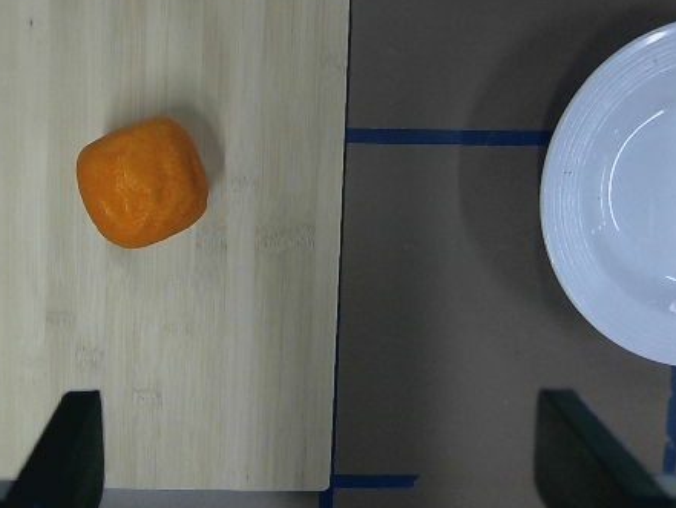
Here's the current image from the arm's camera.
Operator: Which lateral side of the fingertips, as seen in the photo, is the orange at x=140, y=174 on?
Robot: Left
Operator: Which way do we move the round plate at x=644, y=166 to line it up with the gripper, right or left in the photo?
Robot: Left
